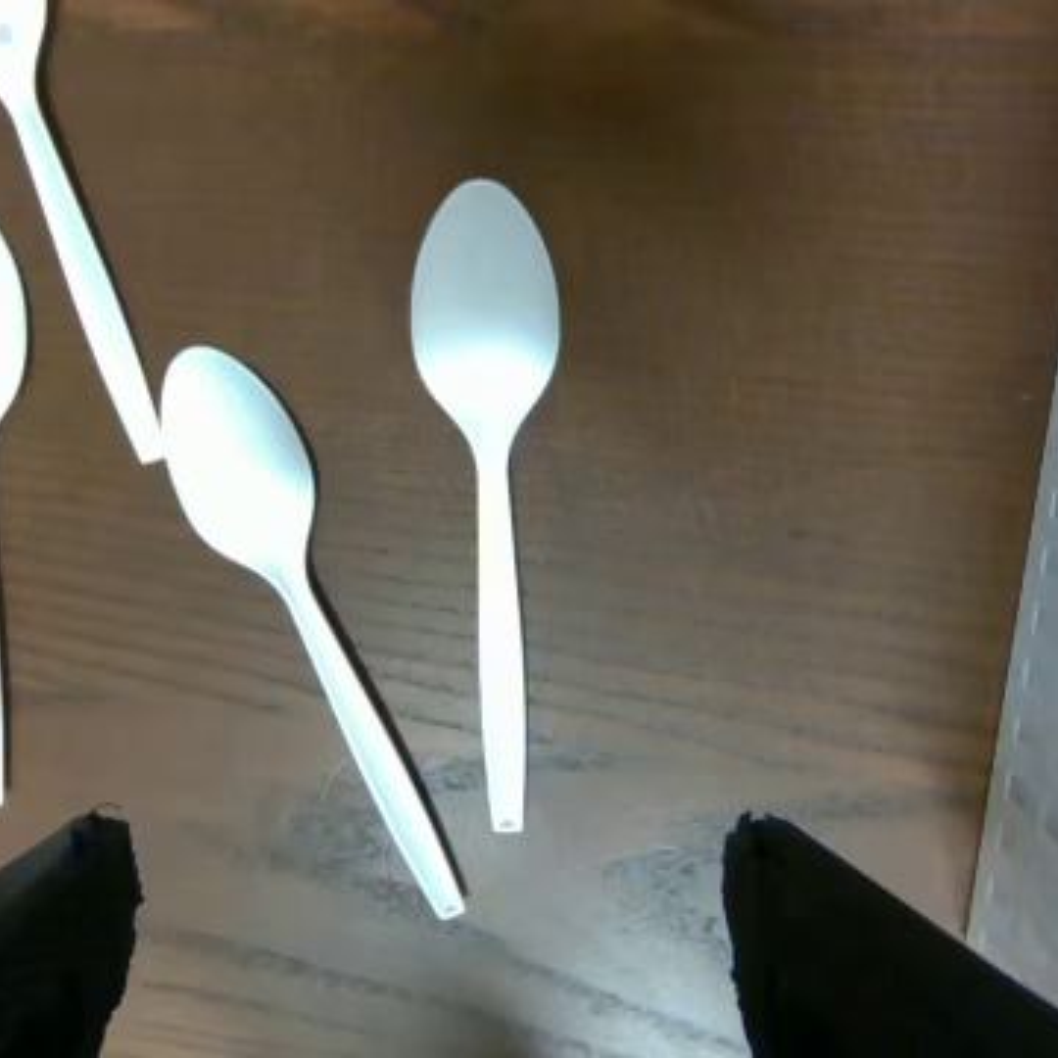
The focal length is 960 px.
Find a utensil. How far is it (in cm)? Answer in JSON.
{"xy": [486, 307], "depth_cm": 24.2}
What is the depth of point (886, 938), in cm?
6.7
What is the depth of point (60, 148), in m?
0.255
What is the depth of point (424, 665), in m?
0.257
